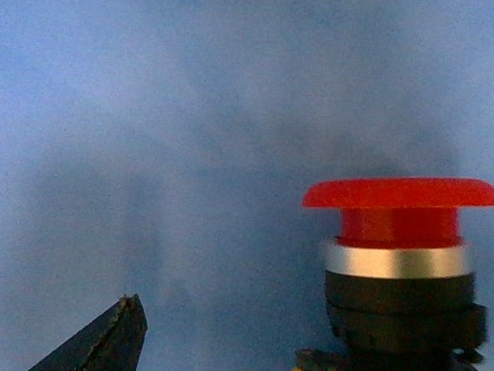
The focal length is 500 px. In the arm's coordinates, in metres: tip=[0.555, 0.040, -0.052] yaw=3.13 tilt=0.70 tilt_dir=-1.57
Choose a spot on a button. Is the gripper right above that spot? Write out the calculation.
Button: pixel (402, 266)
Spot straight below the gripper: (338, 302)
Offset right in the picture ≈ 0.010 m
Offset up in the picture ≈ 0.007 m
Picture right, in the arm's axes = (cos(yaw), sin(yaw)) = (cos(3.13), sin(3.13)) = (-1.000, 0.012)
Picture up, in the arm's axes = (-sin(yaw), cos(yaw)) = (-0.012, -1.000)
Move = offset right × picture right + offset up × picture up = 0.010 × (-1.000, 0.012) + 0.007 × (-0.012, -1.000) = (-0.010, -0.007) m
Goal = tip + move = (0.555, 0.040) + (-0.010, -0.007) = (0.545, 0.033) m
Distance to move = √((-0.010)² + (-0.007)²) = 0.012 m
Lined up (within 0.02 m)? 0.012 < 0.02, so yes
